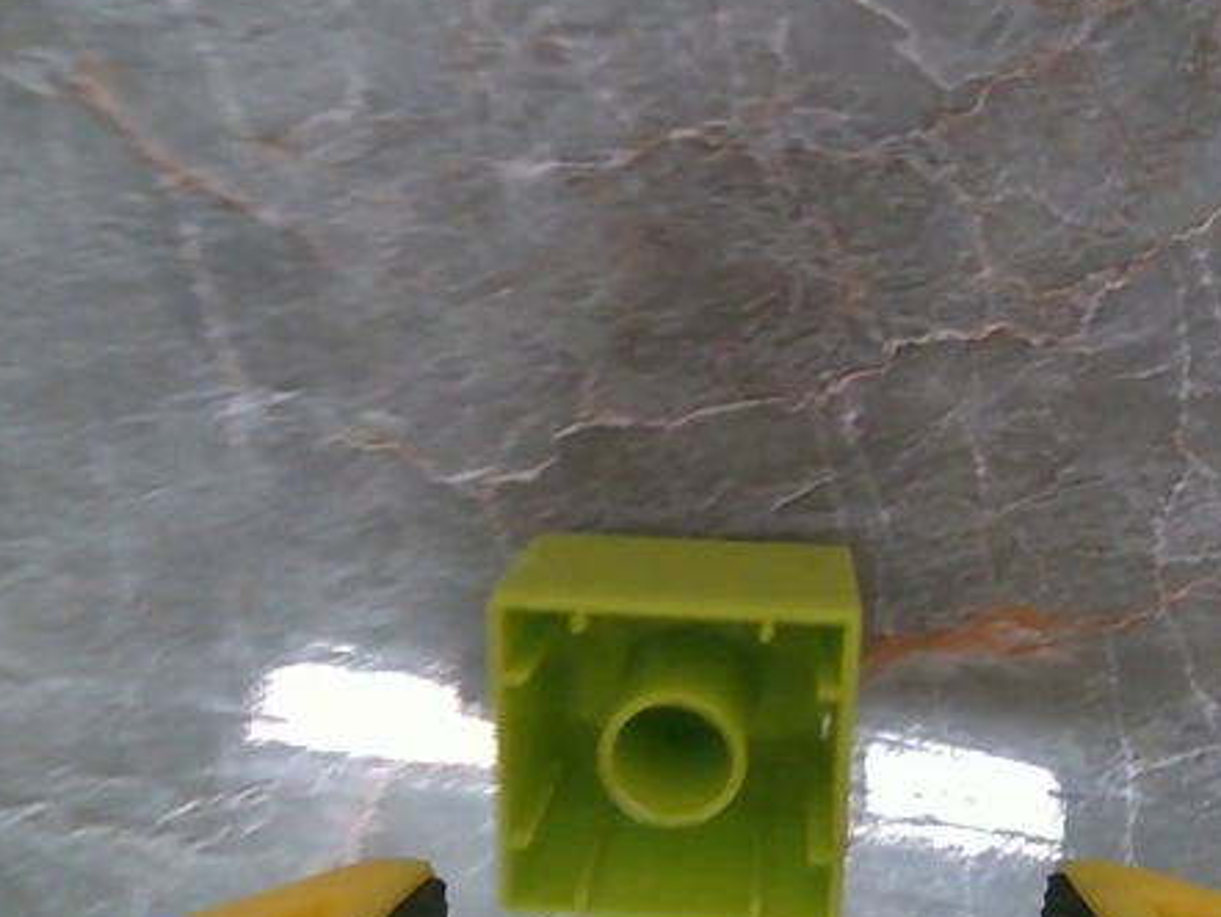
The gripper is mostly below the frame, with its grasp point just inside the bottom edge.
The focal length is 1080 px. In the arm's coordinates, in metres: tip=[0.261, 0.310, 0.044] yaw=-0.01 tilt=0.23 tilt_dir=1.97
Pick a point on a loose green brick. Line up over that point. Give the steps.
Loose green brick: pixel (675, 733)
Spot straight below the gripper: (747, 872)
Gap right in the image ≈ -0.008 m
Gap up in the image ≈ 0.010 m
Image right, in the arm's axes = (cos(yaw), sin(yaw)) = (cos(-0.01), sin(-0.01)) = (1.000, -0.010)
Image up, in the arm's axes = (-sin(yaw), cos(yaw)) = (0.010, 1.000)
Move = gap right × image right + gap up × image up = -0.008 × (1.000, -0.010) + 0.010 × (0.010, 1.000) = (-0.008, 0.010) m
Target = tip + move = (0.261, 0.310) + (-0.008, 0.010) = (0.253, 0.320) m
Length of the move = √((-0.008)² + 0.010²) = 0.013 m
Lined up before moving (within 0.02 m)? 0.013 < 0.02, so yes
